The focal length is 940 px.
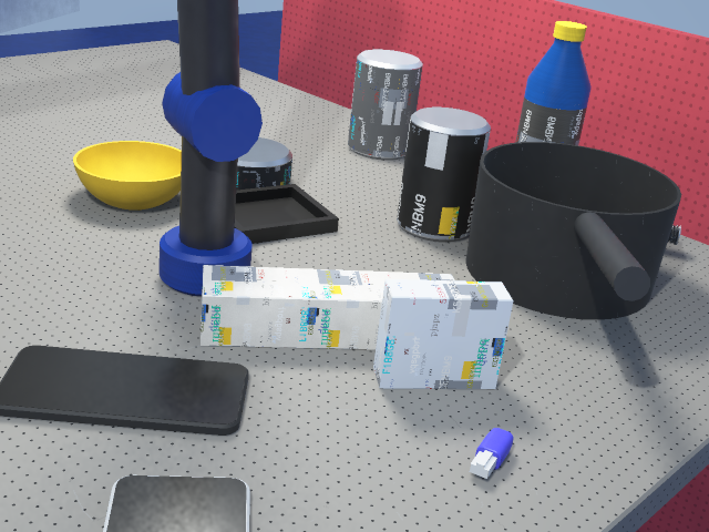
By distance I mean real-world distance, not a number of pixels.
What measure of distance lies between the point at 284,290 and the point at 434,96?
85.0cm

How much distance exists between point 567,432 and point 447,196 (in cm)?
29.6

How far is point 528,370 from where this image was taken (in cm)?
68.9

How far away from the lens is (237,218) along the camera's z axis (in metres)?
0.872

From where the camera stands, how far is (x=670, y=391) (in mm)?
684

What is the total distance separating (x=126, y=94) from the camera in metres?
1.191

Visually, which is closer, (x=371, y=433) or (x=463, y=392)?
(x=371, y=433)

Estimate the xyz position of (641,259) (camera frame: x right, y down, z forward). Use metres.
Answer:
(0.232, -0.005, 0.760)

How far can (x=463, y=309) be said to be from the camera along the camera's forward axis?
62.7cm

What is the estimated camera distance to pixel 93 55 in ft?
4.397

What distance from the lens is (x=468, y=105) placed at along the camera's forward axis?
141.6 cm

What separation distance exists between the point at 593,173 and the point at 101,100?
614 millimetres

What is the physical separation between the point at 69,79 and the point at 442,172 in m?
0.609

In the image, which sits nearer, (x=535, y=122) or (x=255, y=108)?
(x=255, y=108)

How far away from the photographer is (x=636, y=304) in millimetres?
786

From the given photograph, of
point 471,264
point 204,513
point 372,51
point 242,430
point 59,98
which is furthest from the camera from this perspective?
point 59,98

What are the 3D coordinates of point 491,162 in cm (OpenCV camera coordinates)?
(12.3, -9.3, 84.6)
